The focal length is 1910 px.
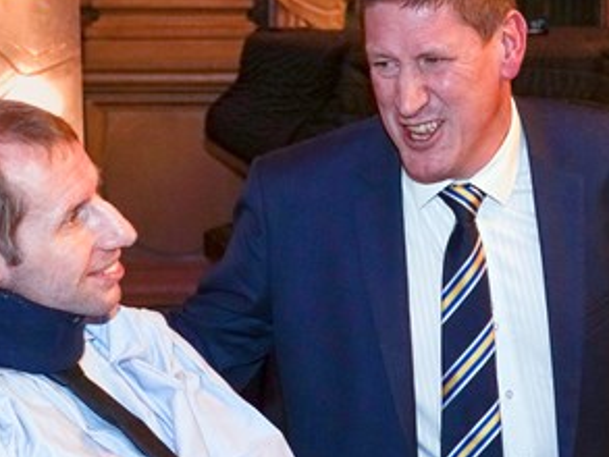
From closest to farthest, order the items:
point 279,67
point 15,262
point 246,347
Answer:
point 15,262
point 246,347
point 279,67

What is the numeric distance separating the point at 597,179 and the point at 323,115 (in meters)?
2.79

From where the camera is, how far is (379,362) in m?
2.50

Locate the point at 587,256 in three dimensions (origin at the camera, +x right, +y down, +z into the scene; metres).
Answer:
(0.37, 0.04, 2.50)

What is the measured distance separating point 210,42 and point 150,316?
12.4ft

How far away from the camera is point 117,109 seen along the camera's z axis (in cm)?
618

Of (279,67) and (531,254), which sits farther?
(279,67)

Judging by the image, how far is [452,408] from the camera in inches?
97.8

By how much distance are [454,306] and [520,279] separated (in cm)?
10

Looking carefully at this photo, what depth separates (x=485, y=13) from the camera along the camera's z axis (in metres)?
2.45

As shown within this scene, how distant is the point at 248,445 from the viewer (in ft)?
7.82

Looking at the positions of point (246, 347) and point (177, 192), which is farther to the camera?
point (177, 192)

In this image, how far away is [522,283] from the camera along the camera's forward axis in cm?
251

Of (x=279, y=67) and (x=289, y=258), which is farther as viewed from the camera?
(x=279, y=67)

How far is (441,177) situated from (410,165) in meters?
0.05

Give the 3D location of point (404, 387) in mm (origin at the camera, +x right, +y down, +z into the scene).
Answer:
(130, 207, 2482)

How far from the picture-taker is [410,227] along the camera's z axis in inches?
101

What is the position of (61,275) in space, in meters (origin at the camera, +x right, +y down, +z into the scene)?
(-0.28, 0.05, 2.23)

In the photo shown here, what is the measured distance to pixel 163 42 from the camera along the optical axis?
20.2 feet

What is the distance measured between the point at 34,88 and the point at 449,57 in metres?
1.06

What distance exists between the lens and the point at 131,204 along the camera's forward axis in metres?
6.17

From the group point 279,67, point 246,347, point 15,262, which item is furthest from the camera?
point 279,67

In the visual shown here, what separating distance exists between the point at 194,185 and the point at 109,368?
12.5 ft
